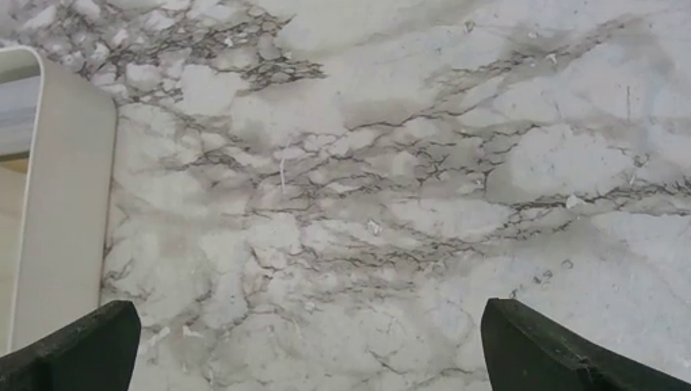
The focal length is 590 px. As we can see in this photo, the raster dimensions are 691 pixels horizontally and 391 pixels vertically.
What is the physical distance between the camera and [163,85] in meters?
0.478

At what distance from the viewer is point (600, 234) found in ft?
1.100

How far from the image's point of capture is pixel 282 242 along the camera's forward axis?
0.409 meters

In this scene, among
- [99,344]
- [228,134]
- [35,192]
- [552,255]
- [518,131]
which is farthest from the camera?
[228,134]

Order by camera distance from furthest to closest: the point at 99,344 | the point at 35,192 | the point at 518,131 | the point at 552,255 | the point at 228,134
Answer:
the point at 228,134
the point at 35,192
the point at 518,131
the point at 552,255
the point at 99,344

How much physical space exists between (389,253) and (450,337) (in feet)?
0.215

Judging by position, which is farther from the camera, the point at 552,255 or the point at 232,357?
the point at 232,357

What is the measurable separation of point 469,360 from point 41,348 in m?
0.284

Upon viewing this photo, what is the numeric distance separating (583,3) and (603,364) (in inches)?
12.75

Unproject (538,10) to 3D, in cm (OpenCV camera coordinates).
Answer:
(12.1, -11.5, 37.7)

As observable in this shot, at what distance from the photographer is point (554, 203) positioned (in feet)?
1.142

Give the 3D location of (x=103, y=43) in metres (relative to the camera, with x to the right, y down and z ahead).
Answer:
(-0.209, -0.130, 0.512)

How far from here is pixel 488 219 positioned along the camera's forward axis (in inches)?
14.18

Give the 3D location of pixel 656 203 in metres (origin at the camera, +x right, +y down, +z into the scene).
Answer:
(0.173, 0.005, 0.328)

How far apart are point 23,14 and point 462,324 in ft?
1.626

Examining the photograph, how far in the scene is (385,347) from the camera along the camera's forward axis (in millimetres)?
367

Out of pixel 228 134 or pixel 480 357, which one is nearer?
pixel 480 357

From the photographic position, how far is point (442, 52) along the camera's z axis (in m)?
0.395

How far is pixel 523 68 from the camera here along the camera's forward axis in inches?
14.66

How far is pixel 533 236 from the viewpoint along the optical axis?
1.144ft

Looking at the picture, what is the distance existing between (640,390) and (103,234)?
1.475ft

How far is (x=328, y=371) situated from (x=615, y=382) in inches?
12.07

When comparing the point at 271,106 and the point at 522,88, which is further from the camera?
the point at 271,106
